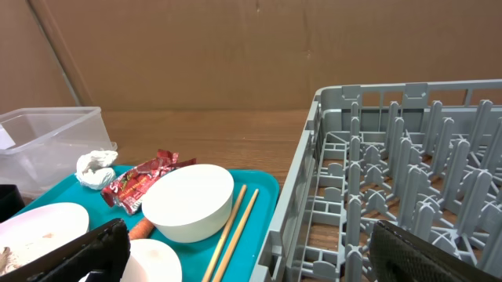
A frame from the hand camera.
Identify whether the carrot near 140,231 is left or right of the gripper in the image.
Left, that's it.
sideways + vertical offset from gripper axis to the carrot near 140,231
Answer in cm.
Move the gripper 13.9 cm left and 16.7 cm down.
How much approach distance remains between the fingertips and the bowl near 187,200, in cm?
19.6 cm forward.
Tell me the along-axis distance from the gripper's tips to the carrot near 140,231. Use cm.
Around 17.0 cm forward.
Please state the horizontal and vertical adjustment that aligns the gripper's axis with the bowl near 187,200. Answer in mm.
Aligning the claw with the bowl near 187,200 in the gripper's frame takes 82 mm left and 138 mm down.
